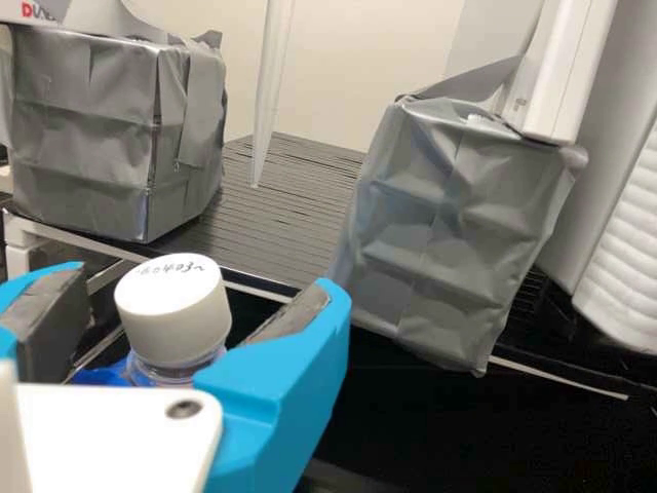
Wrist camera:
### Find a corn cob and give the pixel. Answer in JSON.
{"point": null}

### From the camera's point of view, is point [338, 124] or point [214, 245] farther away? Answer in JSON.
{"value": "point [338, 124]"}

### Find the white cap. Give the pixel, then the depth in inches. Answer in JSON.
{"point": [171, 299], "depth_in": 6.5}

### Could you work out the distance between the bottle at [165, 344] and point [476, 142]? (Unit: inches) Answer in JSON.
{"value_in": 5.8}

